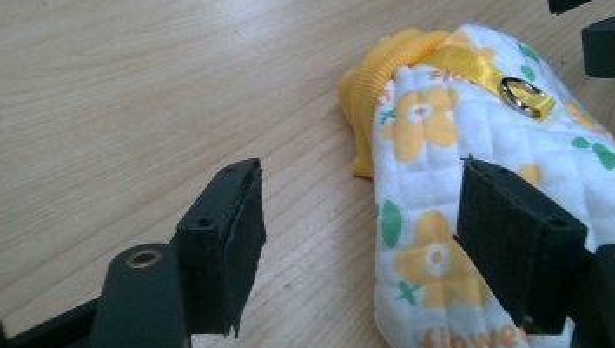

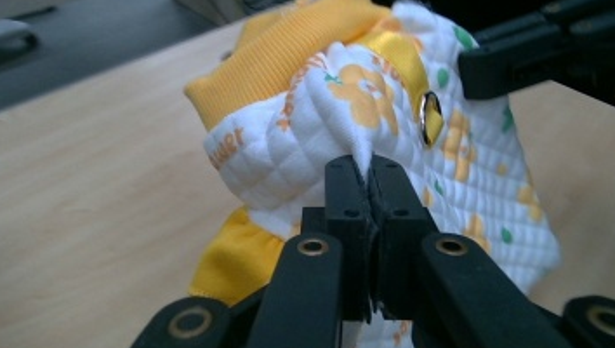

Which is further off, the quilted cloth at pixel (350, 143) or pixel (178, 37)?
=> pixel (178, 37)
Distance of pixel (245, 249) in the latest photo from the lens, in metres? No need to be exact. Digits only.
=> 0.13
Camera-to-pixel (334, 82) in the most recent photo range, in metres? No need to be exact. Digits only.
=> 0.13
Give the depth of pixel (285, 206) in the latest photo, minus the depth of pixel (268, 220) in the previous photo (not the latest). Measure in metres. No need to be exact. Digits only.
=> -0.04
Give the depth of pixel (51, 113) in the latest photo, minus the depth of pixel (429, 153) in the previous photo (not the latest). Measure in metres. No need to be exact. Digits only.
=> 0.28
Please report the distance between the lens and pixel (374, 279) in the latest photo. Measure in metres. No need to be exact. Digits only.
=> 0.08
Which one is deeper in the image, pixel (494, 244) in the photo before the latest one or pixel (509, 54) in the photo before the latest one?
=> pixel (509, 54) in the photo before the latest one
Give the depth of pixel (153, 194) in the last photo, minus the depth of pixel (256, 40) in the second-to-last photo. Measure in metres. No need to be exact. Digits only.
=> 0.10
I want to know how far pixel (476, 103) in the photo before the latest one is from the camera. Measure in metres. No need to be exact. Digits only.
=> 0.13
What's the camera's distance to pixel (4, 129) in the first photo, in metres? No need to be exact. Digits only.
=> 0.18
